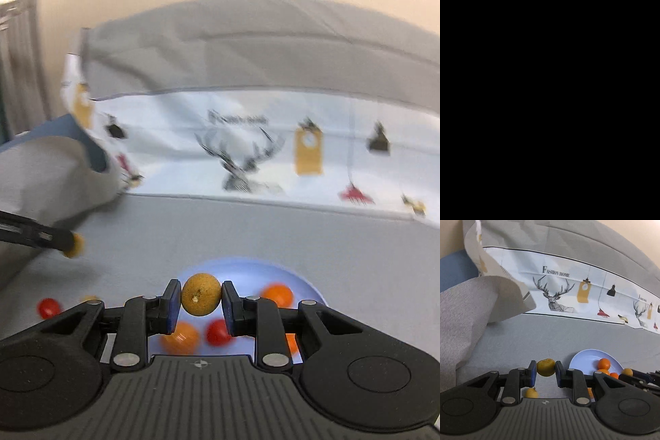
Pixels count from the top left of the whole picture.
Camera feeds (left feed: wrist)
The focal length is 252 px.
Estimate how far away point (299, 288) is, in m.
0.280
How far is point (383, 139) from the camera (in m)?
0.423
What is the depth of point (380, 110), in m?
0.399
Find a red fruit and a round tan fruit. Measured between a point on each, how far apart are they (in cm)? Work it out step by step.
Red fruit: pixel (219, 332), depth: about 23.7 cm
Round tan fruit: pixel (201, 293), depth: about 12.5 cm
Difference across the image: about 7.4 cm
Depth difference = 23.7 - 12.5 = 11.2 cm
Total distance = sqrt(difference across the image^2 + depth difference^2) = sqrt(7.4^2 + 11.2^2) = 13.4 cm
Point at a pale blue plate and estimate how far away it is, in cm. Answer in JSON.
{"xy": [238, 271], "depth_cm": 30.9}
